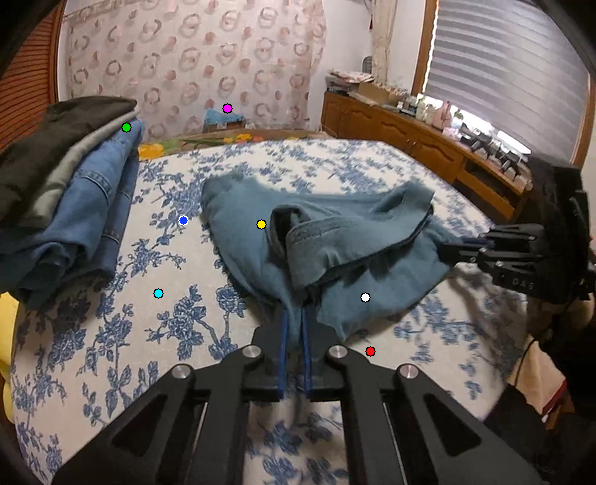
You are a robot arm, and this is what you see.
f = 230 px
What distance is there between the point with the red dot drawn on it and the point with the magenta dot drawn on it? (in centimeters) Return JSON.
{"result_cm": 210.5}
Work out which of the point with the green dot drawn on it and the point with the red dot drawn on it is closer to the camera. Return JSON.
{"result": "point with the red dot drawn on it"}
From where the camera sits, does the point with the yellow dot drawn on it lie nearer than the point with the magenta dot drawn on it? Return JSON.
{"result": true}
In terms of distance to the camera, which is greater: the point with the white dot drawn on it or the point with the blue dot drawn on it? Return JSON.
{"result": "point with the blue dot drawn on it"}
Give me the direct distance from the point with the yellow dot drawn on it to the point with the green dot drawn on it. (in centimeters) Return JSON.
{"result_cm": 20.6}
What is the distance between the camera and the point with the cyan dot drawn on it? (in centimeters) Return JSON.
{"result_cm": 14.7}
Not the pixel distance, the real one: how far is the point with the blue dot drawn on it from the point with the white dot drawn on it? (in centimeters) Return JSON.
{"result_cm": 18.0}
